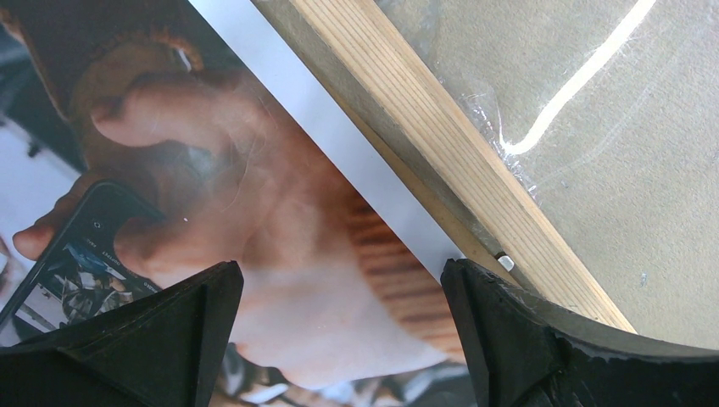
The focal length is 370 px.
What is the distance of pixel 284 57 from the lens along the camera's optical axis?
130 mm

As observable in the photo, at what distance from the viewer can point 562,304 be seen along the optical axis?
14.0 centimetres

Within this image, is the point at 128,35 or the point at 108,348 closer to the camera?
the point at 108,348

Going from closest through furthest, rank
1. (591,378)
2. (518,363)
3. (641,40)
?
(591,378), (518,363), (641,40)

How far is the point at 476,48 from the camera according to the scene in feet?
0.42

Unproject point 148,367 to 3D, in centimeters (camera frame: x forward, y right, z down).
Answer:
(8.5, -5.1, 3.8)

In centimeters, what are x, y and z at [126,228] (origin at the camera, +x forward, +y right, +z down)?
(15.8, -10.4, 0.9)

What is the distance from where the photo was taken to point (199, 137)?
5.60 inches

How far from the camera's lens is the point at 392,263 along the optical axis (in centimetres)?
15.7

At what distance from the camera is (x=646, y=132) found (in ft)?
0.45

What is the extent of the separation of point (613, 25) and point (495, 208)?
75 mm

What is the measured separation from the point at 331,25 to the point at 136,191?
10.7cm

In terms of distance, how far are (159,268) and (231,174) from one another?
2.34 inches

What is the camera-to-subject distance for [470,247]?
6.06 inches

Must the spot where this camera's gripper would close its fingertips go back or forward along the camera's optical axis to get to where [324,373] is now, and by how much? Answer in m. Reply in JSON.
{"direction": "forward", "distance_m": 0.032}

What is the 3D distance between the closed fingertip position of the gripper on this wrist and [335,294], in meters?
0.02

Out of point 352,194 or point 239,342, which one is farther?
point 239,342

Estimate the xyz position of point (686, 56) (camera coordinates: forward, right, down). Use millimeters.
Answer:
(127, 113, -53)

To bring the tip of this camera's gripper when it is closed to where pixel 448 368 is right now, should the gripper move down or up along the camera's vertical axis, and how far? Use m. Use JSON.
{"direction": "down", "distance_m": 0.053}

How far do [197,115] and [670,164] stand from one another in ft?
0.60

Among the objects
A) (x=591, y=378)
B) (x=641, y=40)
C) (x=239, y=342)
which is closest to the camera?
(x=591, y=378)

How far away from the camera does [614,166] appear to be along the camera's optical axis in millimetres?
140

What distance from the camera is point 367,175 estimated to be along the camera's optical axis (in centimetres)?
14.5

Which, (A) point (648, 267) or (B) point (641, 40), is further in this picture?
(A) point (648, 267)

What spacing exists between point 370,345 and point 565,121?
0.13 meters

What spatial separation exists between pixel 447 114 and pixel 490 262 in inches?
2.80

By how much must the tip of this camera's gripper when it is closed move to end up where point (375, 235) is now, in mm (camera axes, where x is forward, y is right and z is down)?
(5, 12, -13)
